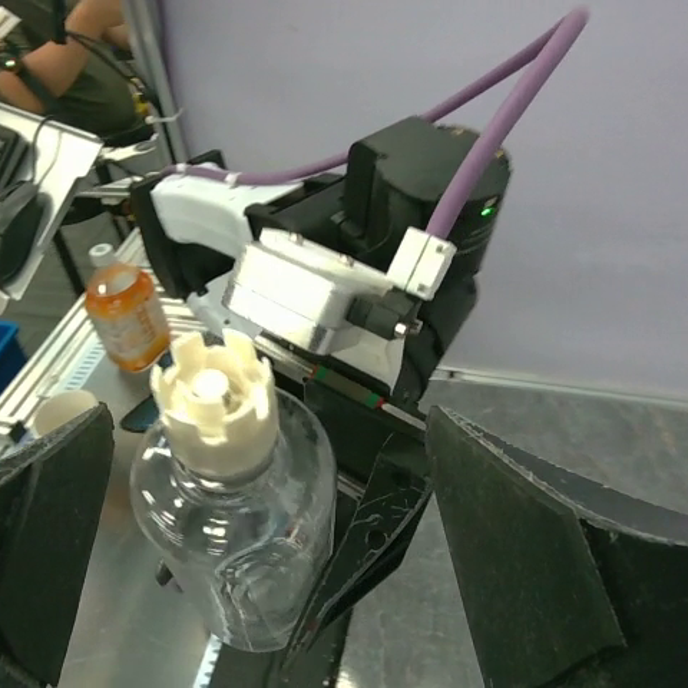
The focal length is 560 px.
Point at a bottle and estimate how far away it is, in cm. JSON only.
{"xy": [232, 473], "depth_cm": 15.2}
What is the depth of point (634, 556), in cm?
6.4
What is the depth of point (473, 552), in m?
0.114
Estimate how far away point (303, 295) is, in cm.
17.3
